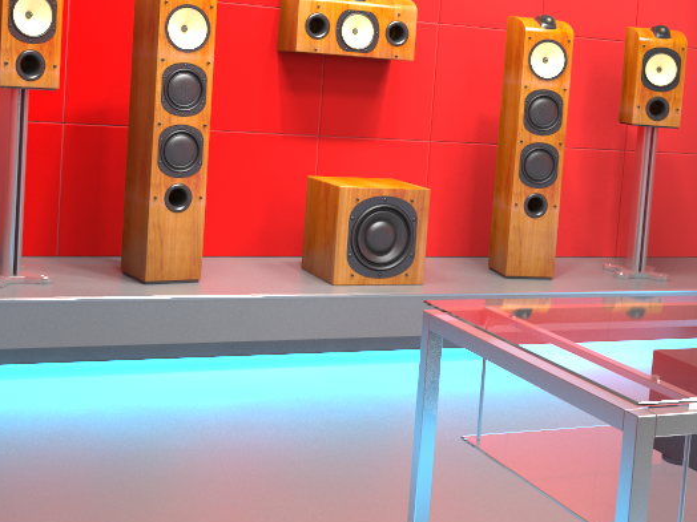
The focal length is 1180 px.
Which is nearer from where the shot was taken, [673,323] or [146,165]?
[673,323]

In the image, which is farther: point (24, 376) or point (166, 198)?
point (166, 198)

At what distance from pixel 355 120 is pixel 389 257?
77cm

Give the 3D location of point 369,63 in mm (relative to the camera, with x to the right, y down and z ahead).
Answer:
(85, -816, 4826)

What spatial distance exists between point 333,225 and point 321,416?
94 centimetres

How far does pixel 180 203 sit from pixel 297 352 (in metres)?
0.68

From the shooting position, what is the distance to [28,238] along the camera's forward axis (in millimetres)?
4464

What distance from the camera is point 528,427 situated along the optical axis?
3.55 metres

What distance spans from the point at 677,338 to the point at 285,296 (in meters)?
2.51

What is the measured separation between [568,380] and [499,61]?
3799 millimetres

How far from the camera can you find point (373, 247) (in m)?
4.31

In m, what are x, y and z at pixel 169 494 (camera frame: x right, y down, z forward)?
(-0.42, 0.55, 2.86)

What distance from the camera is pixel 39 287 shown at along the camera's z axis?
3922 millimetres

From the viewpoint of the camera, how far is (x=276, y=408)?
11.8ft

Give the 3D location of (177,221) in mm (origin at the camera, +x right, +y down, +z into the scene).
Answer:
(-581, -139, 4090)

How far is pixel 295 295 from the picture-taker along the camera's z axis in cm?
403

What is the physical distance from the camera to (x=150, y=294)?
3924 millimetres

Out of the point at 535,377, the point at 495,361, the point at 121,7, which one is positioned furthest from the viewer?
the point at 121,7

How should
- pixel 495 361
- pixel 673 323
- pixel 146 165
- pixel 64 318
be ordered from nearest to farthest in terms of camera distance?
1. pixel 495 361
2. pixel 673 323
3. pixel 64 318
4. pixel 146 165

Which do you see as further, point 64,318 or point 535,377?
point 64,318

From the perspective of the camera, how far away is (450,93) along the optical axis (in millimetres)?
4981

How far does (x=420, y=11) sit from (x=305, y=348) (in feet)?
5.06

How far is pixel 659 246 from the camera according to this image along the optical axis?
552 cm
